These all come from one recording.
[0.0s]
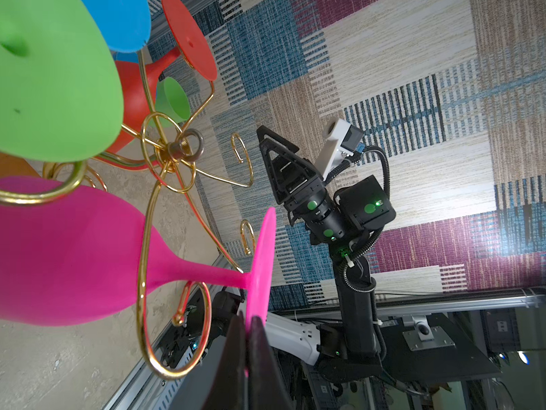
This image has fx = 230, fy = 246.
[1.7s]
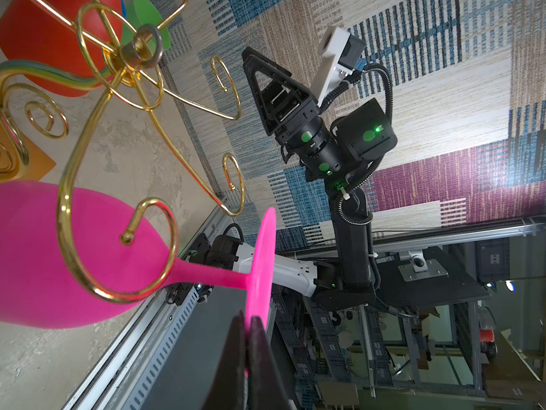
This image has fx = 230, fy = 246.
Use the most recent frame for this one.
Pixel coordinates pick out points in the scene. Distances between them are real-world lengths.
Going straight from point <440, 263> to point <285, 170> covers 56 centimeters.
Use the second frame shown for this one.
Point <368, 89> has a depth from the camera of 62 centimeters.
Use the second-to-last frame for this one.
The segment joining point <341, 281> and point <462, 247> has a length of 50 centimeters.
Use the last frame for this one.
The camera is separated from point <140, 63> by 12 centimeters.
